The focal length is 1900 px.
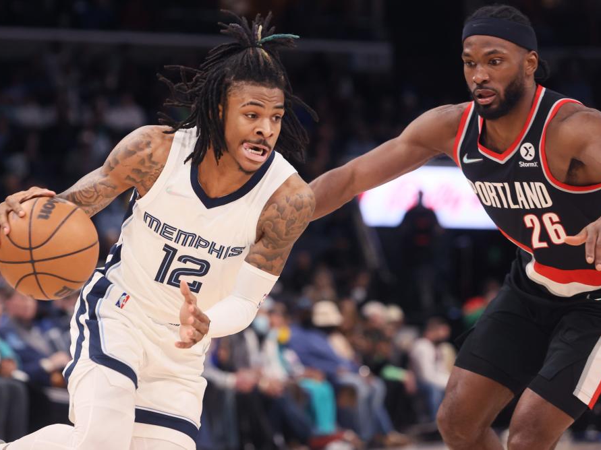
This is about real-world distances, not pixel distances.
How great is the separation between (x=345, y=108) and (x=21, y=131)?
369 inches

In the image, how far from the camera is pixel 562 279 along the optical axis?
368 inches

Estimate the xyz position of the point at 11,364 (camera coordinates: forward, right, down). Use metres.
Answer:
(16.46, -2.50, 1.20)

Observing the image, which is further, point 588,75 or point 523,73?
point 588,75

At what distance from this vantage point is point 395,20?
39883 mm

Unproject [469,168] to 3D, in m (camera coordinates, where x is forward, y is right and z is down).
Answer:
(9.68, 0.86, -0.29)

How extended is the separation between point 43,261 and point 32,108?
777 inches

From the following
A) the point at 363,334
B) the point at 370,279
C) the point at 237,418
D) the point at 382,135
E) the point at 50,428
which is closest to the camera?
the point at 50,428

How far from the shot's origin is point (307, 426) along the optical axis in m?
20.2

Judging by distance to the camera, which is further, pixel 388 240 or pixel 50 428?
pixel 388 240

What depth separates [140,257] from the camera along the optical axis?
8911 millimetres

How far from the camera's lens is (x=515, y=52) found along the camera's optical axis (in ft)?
30.2

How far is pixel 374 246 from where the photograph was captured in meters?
31.9

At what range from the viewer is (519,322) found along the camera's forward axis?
9.68 meters

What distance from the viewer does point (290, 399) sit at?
20.3 m

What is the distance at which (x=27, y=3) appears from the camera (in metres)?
31.2

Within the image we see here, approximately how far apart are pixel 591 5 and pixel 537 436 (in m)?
32.5

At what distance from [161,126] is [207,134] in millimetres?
284

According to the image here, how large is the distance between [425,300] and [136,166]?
21.1 metres

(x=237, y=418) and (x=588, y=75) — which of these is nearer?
(x=237, y=418)

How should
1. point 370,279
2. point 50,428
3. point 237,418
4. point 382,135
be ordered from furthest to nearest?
point 382,135
point 370,279
point 237,418
point 50,428

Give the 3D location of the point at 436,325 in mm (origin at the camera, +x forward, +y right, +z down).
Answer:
(25054, 1784, 1318)

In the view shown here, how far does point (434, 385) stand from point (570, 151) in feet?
50.1
